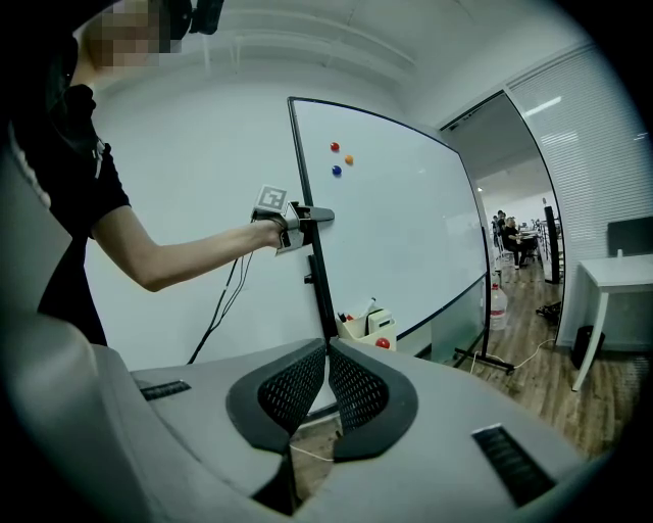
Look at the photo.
How far apart, point to point, are the spot at pixel (440, 144) and the whiteboard near (408, 225)? (Use "n/a" if it's out of view.)
72cm.
In this image, which is closer: the spot at pixel (197, 329) or the spot at pixel (444, 271)?
The spot at pixel (444, 271).
Determine whether the spot at pixel (402, 248) is located at a distance greater than 20cm from the camera.
Yes.
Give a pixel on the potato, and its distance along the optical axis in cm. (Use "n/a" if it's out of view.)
n/a
